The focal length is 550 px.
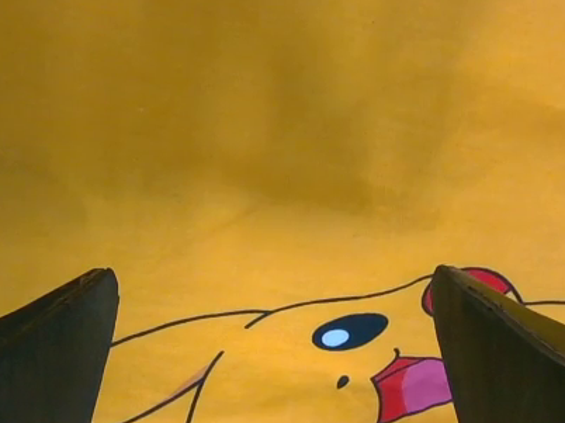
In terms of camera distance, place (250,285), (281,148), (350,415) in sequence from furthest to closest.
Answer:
(350,415) > (250,285) > (281,148)

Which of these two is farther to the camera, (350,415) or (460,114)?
(350,415)

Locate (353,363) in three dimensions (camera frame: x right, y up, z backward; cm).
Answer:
(2.8, -6.1, -22.2)

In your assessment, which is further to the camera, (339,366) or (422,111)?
(339,366)

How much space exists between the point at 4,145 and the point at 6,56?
0.024m

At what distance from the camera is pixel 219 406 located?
0.725ft

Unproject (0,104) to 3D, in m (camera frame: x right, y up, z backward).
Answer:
(-0.071, 0.027, -0.135)

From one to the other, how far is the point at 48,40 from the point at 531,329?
0.400 ft

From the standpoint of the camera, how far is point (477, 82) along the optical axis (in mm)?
161

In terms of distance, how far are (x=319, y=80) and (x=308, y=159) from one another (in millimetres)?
24

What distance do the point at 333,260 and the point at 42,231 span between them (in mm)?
93

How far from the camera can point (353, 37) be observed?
0.478 ft

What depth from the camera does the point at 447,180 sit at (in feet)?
0.586

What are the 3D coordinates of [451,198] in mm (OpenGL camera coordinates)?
(56, 4, -183)

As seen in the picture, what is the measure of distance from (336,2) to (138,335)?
0.126m

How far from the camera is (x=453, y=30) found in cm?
15.1

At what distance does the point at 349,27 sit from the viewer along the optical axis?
0.472ft

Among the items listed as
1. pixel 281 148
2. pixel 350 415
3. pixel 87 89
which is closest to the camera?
pixel 87 89

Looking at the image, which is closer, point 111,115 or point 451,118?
point 111,115

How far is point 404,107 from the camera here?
0.527 ft

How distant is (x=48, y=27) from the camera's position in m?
0.128

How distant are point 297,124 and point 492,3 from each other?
62 millimetres

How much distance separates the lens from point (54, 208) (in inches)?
6.09
